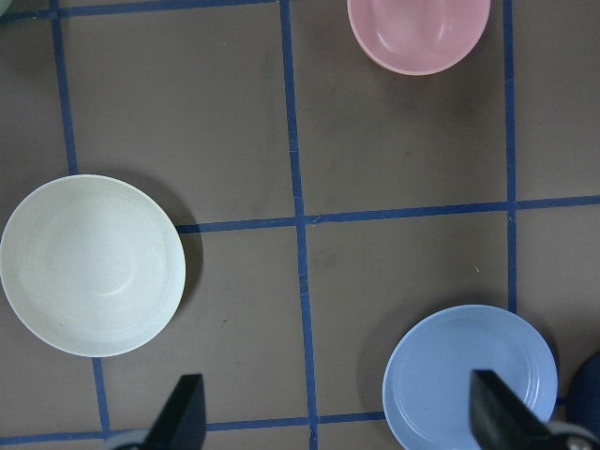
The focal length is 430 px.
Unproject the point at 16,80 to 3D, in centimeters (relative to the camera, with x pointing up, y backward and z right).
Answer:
(15.4, -46.6, -31.3)

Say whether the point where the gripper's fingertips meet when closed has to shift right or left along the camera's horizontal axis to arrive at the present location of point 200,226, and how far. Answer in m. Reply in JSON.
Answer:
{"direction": "left", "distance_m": 0.130}

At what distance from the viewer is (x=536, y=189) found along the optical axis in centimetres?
48.8

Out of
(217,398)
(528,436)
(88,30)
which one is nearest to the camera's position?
(528,436)

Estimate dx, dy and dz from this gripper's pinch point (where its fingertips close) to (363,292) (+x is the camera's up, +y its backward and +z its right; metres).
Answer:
(-0.021, -0.340, 0.056)

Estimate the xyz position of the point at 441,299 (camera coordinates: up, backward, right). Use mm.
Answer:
(-90, -502, 157)

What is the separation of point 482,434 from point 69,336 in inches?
18.89

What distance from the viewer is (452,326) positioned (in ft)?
1.64

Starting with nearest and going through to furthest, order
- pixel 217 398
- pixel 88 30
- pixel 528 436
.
pixel 528 436 → pixel 88 30 → pixel 217 398

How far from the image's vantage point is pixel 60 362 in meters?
0.50

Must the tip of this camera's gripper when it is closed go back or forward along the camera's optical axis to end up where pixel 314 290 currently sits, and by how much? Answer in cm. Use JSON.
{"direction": "forward", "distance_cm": 33.9}

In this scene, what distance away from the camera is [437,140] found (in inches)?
18.92

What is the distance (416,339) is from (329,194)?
7.68 inches

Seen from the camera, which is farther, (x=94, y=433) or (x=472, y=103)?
(x=94, y=433)

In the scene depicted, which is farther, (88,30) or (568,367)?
(568,367)

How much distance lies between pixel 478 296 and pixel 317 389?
0.22 meters

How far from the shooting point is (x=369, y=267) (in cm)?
49.7

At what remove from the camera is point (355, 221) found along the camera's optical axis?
49.0 centimetres

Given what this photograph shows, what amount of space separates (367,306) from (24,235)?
388 millimetres

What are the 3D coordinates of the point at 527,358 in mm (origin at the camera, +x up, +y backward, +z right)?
(-158, -500, 257)

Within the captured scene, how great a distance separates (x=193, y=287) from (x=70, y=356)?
0.549 ft

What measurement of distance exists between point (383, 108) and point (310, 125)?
0.270ft

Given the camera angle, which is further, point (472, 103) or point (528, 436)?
point (472, 103)

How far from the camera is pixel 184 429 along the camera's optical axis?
4.79 inches

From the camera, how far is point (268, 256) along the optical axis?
0.49 meters

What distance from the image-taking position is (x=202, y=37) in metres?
0.46

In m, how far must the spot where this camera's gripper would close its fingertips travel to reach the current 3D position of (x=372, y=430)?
0.41
